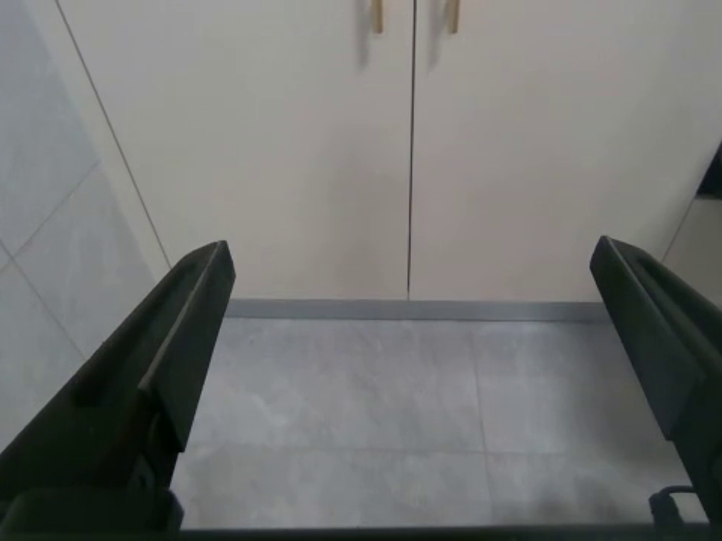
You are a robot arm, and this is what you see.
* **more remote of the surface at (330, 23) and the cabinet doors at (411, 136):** The cabinet doors at (411, 136).
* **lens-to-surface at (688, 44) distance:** 54.2 cm.
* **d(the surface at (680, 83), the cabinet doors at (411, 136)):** 33.1 cm.
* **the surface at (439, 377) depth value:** 91.7 cm.
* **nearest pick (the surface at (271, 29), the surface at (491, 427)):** The surface at (271, 29).
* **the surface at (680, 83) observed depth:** 57.4 cm.
